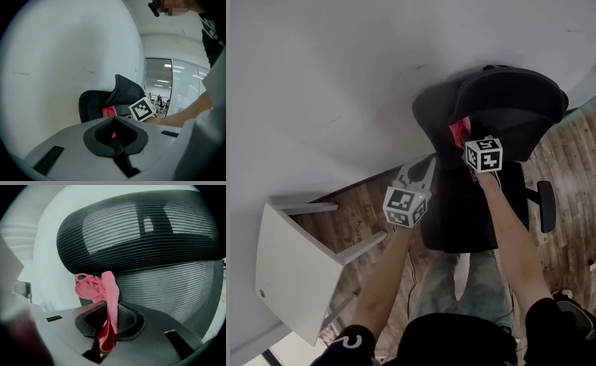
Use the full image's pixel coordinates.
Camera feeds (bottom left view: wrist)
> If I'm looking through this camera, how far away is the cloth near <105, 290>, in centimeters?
9.5 centimeters
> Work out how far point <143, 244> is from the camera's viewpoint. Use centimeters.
6.0 centimeters
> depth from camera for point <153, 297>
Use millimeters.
85 millimeters
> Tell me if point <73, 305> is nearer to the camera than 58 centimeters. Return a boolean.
true
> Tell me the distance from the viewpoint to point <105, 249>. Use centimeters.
7.2 centimeters
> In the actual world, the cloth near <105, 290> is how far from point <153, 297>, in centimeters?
9.4 centimeters
